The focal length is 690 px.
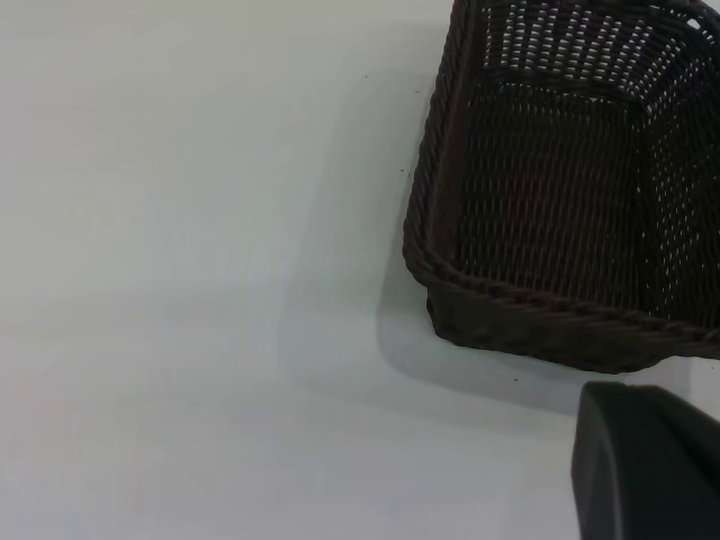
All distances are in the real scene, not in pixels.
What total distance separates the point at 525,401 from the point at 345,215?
0.611ft

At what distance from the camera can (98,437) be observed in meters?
0.413

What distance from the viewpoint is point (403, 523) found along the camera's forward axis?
396mm

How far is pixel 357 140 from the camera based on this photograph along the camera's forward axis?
556mm

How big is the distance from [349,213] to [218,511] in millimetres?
229

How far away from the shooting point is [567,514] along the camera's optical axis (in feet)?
1.324

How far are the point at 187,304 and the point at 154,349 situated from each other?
1.48 inches

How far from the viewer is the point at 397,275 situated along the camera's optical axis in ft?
1.601

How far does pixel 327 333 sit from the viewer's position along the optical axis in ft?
1.507

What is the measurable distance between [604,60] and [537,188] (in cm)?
13.1

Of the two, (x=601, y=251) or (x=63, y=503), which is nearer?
(x=63, y=503)

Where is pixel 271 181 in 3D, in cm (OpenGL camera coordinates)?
(-7.3, 7.4, -52.6)

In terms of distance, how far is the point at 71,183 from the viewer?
51.2 centimetres

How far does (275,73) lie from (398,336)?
27.0 centimetres

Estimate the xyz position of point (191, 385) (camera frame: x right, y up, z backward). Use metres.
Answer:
(-0.110, -0.067, -0.434)

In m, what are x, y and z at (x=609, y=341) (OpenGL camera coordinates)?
(0.133, -0.035, -0.382)

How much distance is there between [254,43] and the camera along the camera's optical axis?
24.07 inches

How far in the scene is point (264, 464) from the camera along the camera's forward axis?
0.410 meters

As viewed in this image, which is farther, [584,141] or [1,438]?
[584,141]

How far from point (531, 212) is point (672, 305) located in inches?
4.55
